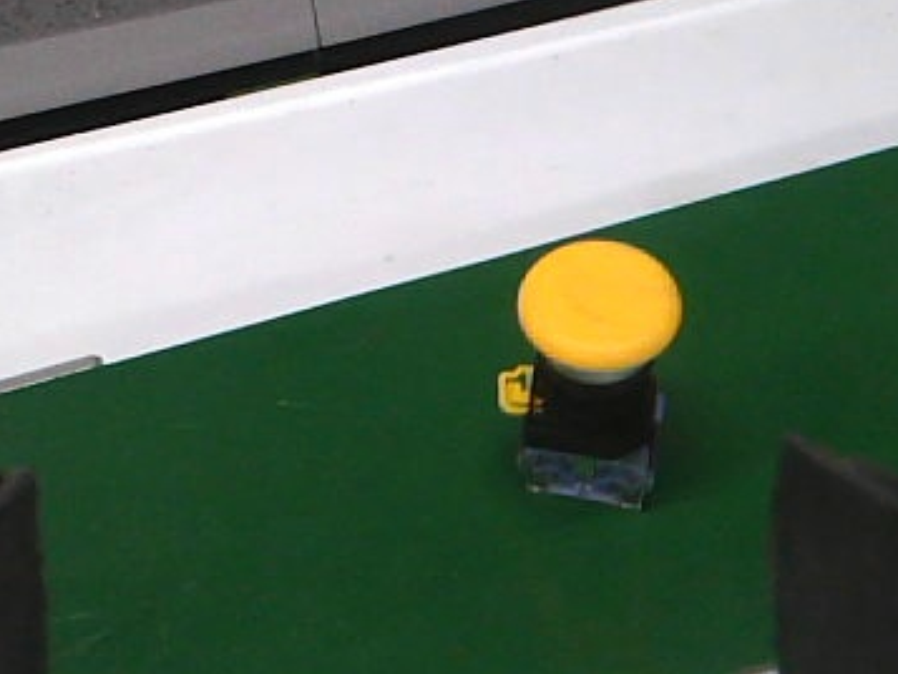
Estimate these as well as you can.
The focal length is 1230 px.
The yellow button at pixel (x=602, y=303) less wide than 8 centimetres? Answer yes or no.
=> Yes
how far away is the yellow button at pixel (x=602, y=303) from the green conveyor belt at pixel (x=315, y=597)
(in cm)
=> 11.2 centimetres
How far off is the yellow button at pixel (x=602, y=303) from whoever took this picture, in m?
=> 0.289 metres
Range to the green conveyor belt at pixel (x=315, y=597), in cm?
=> 32.7 centimetres
